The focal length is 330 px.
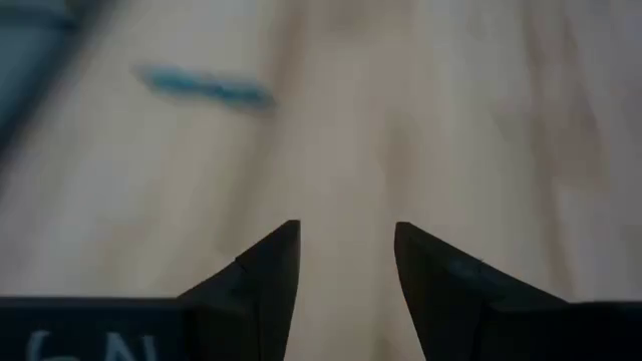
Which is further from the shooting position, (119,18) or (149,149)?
(119,18)

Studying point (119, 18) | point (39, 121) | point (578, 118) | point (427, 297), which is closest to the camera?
point (427, 297)

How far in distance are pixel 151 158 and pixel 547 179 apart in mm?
356

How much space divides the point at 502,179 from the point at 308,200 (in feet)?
0.550

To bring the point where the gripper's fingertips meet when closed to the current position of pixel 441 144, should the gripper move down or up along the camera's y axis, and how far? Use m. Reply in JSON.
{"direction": "up", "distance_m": 0.054}

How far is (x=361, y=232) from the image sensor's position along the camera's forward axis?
0.265m

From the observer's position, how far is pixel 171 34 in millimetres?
377

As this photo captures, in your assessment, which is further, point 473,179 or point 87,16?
point 87,16

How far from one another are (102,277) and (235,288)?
26.2cm

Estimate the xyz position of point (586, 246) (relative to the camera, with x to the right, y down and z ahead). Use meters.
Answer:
(0.206, 0.049, 0.251)

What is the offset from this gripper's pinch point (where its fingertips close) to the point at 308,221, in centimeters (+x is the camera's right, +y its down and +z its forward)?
(-2.2, 1.2, 16.2)

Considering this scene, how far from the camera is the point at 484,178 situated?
27.9 cm

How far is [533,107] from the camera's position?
0.307 metres

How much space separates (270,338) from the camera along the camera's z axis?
6.8 cm

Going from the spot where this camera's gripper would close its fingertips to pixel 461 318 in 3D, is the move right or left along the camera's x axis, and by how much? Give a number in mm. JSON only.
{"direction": "right", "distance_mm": 19}

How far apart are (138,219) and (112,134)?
0.101 metres

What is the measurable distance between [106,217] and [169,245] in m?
0.067

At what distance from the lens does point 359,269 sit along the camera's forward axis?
0.253 meters

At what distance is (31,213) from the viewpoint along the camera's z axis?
11.35 inches

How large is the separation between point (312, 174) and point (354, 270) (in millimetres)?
90

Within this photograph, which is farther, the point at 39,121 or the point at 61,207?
the point at 39,121

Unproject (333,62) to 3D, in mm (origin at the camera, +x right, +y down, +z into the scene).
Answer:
(11, -128, 344)

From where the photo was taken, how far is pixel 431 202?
0.273 m

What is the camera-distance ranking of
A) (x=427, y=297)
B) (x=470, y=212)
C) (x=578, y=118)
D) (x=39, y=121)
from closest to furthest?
(x=427, y=297)
(x=470, y=212)
(x=578, y=118)
(x=39, y=121)

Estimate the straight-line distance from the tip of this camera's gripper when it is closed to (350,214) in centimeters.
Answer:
16.3

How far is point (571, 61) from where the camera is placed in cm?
32.7

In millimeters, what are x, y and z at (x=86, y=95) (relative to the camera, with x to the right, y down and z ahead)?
(-254, -94, 345)
